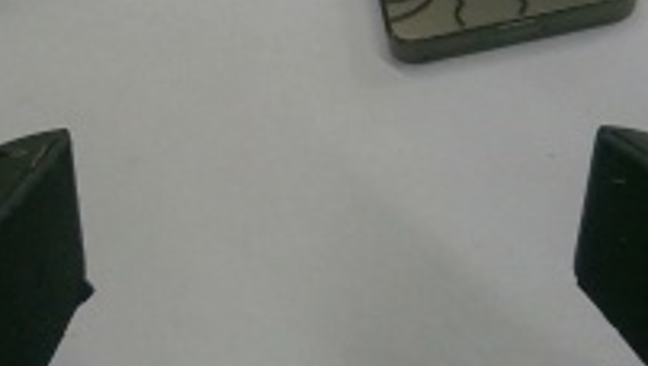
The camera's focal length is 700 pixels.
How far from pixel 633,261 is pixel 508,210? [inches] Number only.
3.5

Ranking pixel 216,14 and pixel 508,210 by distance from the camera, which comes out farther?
pixel 216,14

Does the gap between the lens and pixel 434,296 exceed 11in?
Nope

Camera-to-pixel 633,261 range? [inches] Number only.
3.9

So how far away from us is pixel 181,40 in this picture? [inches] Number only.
10.2

